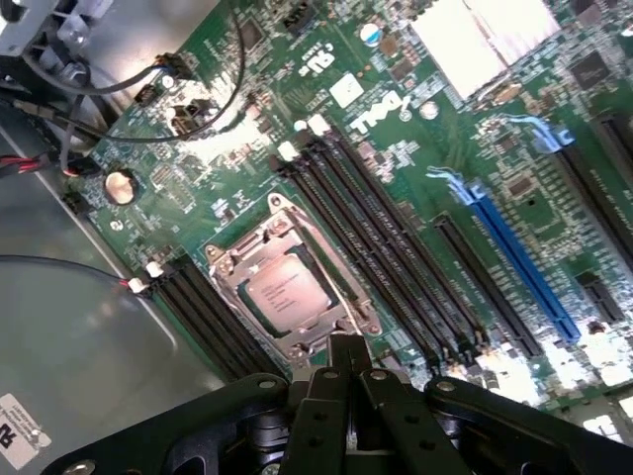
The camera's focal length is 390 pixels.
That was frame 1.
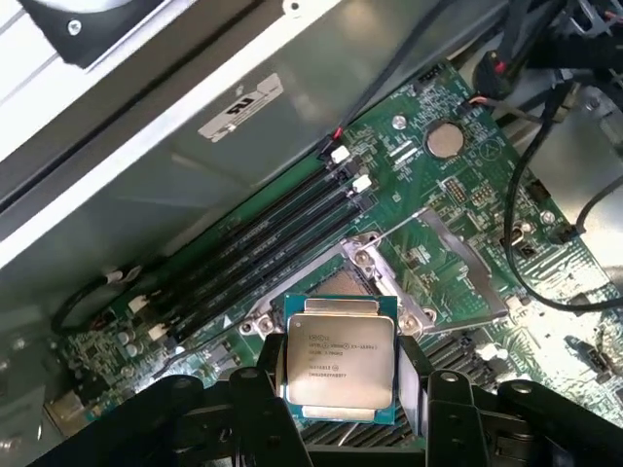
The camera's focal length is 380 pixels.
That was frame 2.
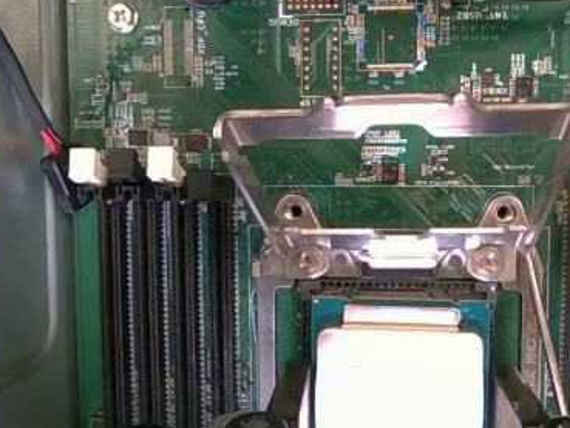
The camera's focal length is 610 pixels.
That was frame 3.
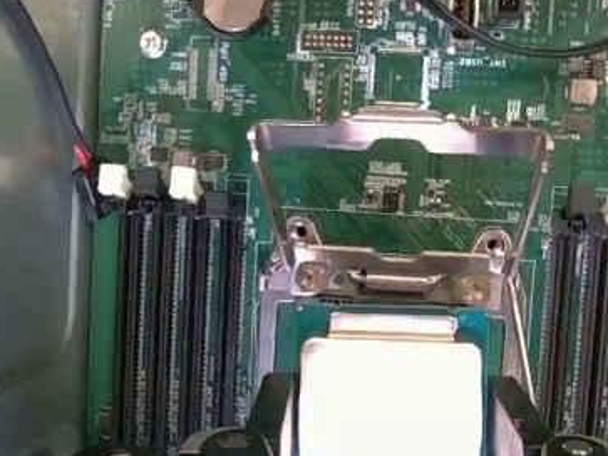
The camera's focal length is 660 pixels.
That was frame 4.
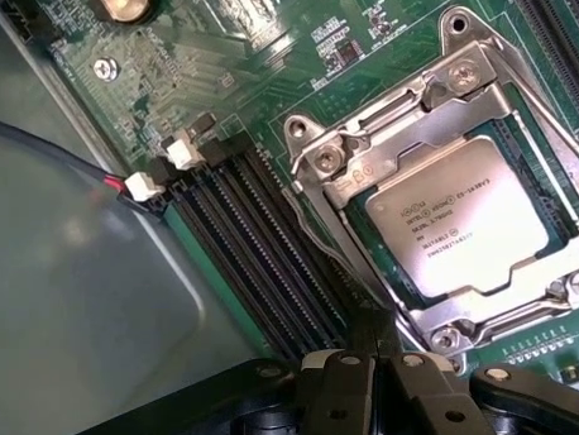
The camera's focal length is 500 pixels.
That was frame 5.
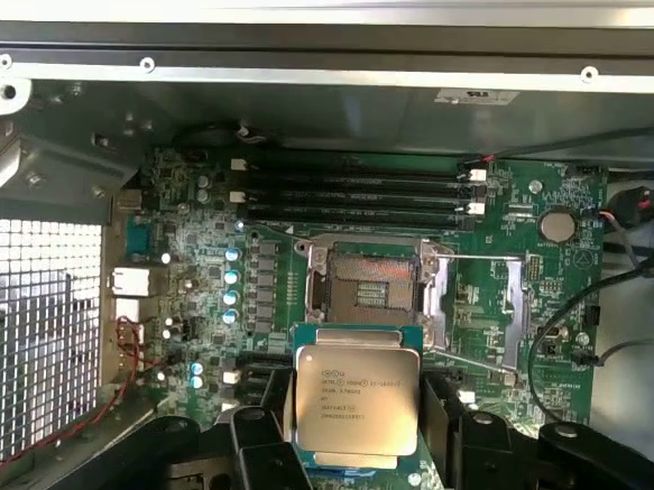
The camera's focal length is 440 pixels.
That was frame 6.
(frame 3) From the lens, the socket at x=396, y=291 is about 15.7cm away.
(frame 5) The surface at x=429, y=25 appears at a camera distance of 13.4cm.
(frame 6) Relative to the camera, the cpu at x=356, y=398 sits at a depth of 13.9cm.
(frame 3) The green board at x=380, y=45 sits 16.0cm from the camera.
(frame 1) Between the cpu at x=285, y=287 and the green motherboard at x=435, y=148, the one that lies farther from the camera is the cpu.
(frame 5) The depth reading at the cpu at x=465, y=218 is 14.2cm.
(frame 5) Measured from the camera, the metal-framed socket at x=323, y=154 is 15.2cm away.
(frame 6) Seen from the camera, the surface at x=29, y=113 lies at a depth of 16.7cm.
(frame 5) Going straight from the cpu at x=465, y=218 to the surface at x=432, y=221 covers 1.0cm.
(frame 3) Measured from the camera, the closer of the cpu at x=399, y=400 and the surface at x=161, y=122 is the cpu at x=399, y=400.
